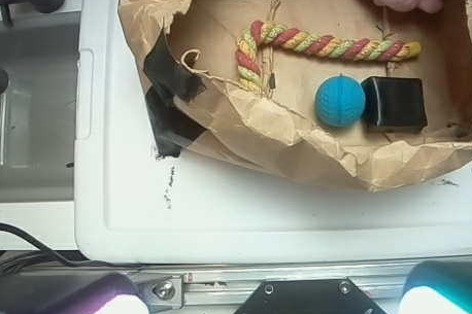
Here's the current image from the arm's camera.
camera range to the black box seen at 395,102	10.6 in.
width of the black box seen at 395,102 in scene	1.9 in.
